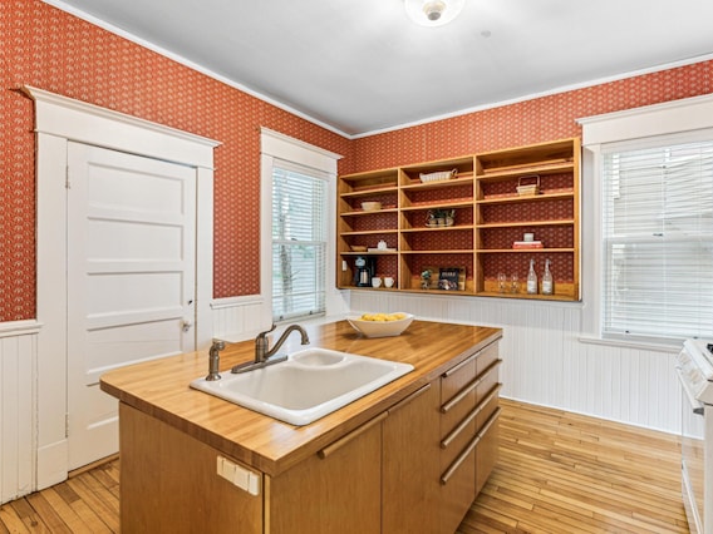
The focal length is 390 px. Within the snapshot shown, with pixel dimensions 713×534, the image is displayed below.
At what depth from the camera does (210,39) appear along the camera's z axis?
8.94ft

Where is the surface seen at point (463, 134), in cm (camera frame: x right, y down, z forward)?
(108, -132, 389)

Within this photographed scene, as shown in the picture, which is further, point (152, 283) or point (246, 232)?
point (246, 232)

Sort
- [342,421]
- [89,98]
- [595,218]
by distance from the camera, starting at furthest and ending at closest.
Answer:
[595,218] → [89,98] → [342,421]

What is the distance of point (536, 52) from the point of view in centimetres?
279

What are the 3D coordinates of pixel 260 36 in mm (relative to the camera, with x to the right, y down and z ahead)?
(-645, -1558, 2688)

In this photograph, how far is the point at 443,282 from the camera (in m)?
3.92

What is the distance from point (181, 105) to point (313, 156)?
4.64ft

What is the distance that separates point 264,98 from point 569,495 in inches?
148

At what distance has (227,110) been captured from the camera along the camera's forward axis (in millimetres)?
3319

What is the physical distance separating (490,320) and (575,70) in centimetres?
221

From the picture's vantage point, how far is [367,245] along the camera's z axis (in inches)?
184

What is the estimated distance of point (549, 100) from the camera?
135 inches

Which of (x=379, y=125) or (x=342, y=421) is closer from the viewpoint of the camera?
(x=342, y=421)

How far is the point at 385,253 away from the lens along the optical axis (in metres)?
4.30

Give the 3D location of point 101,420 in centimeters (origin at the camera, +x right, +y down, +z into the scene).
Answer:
(-166, 100, 262)

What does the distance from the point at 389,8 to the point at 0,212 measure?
2456mm

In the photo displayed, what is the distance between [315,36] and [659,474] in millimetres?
3561

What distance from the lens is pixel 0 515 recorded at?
2.11m

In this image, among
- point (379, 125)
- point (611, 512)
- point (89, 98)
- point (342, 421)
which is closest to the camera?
point (342, 421)

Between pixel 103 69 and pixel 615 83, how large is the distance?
3.77 m

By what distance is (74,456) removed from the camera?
2.48 m
